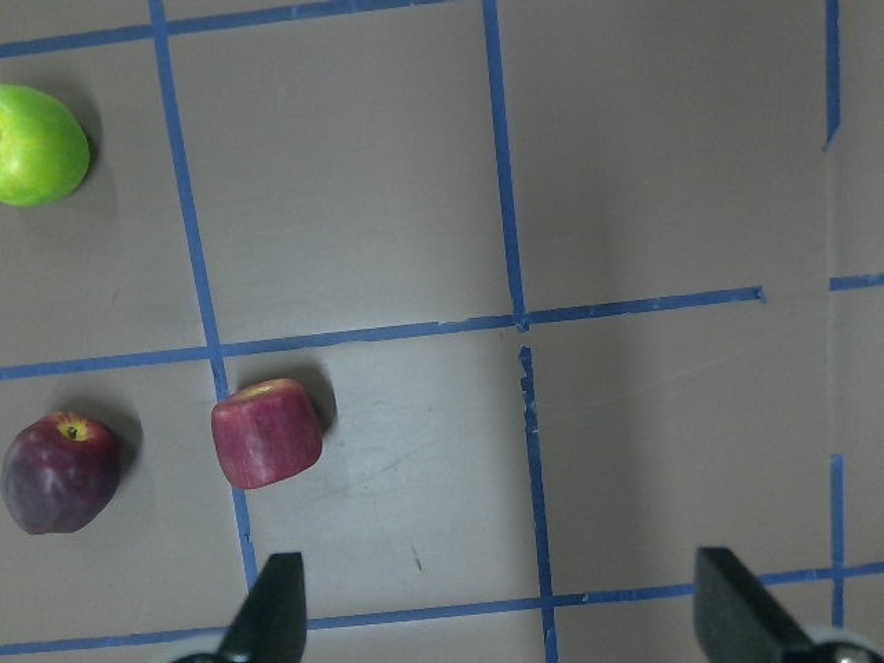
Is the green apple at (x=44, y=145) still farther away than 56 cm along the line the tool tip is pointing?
no
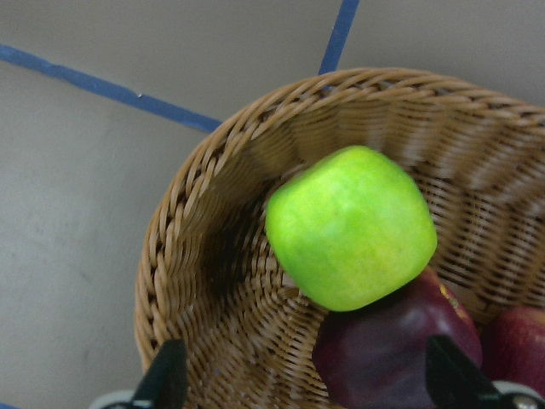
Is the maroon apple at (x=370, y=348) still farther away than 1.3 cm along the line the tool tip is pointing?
yes
